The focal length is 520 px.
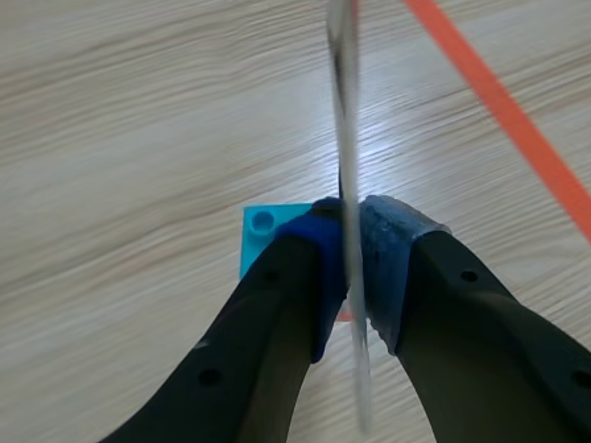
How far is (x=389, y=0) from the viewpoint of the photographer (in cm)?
35.0

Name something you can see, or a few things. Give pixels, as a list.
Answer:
- card [346,70]

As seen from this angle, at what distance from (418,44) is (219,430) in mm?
316

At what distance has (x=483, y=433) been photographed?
0.265 ft

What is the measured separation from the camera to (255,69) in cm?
32.1

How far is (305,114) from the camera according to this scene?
30.5cm

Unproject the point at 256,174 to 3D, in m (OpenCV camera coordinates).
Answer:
(-0.021, -0.026, 0.286)

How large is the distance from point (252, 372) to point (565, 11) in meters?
0.38

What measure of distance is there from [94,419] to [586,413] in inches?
8.59

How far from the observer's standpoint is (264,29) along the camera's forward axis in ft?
1.10

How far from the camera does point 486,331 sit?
0.08 meters

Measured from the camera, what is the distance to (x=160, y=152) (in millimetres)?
292

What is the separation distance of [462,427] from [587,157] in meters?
0.26

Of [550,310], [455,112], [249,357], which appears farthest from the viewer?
[455,112]

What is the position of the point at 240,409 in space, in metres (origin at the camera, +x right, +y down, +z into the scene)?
(-0.007, 0.024, 0.068)

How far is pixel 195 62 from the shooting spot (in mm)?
322

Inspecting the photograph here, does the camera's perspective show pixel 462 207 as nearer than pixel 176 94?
Yes

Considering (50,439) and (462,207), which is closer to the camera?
(50,439)
